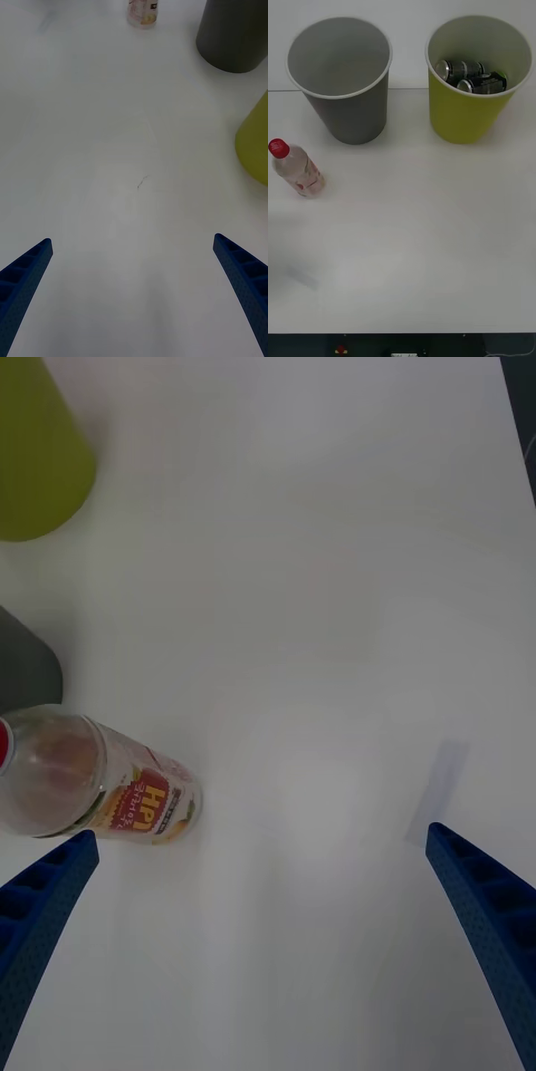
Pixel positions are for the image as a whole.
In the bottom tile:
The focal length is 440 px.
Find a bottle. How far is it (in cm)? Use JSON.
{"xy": [96, 786], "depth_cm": 21.5}
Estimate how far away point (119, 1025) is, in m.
0.32
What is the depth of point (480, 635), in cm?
33.9
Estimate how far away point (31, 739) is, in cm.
19.4
